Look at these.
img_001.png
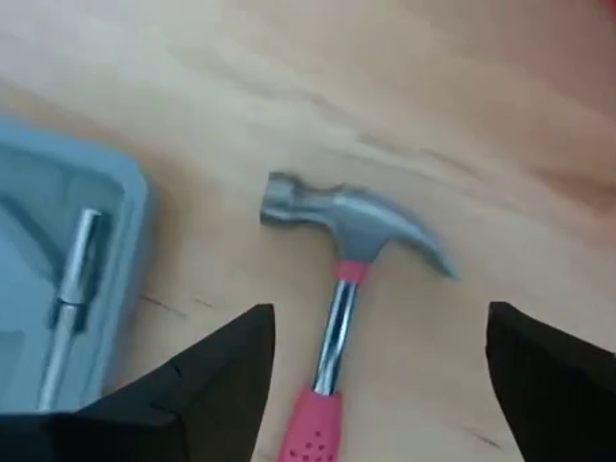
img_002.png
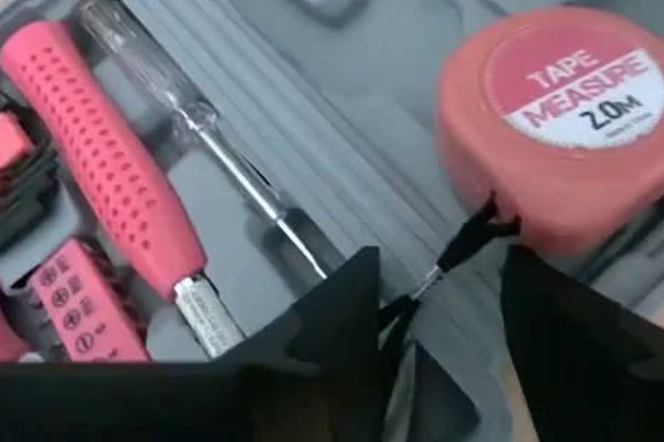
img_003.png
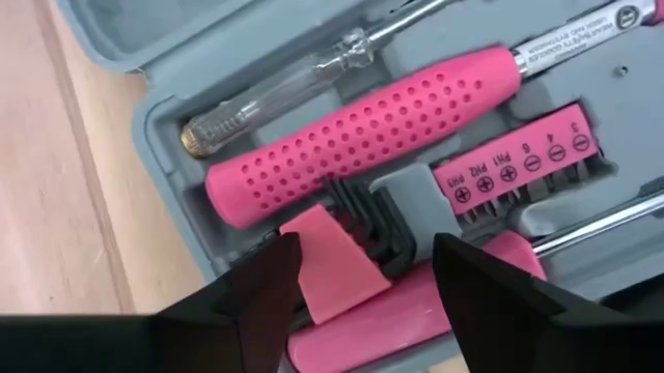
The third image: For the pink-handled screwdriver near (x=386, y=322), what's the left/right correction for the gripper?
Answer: Right: 0.7 centimeters.
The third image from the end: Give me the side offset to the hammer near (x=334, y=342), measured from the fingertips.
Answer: Left: 1.0 centimeters.
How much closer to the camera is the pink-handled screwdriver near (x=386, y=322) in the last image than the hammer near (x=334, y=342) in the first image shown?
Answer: 5.7 centimeters.
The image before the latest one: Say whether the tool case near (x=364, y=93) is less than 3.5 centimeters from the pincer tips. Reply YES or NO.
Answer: NO.
